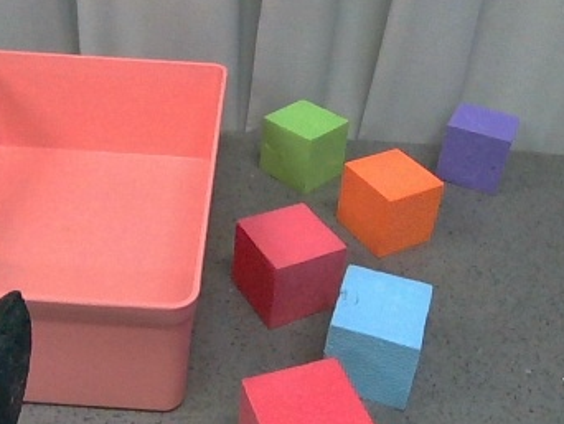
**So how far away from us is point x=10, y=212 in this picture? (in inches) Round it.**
It's 22 inches away.

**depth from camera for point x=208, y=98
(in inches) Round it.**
Point x=208, y=98 sits about 25 inches away.

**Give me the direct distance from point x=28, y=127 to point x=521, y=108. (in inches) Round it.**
The distance is about 20 inches.

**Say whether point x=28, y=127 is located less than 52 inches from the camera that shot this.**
yes

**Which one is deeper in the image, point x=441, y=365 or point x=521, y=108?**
Point x=521, y=108 lies farther out.

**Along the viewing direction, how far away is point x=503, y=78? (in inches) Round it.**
Maybe 28 inches.

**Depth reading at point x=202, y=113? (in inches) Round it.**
Its depth is about 25 inches.

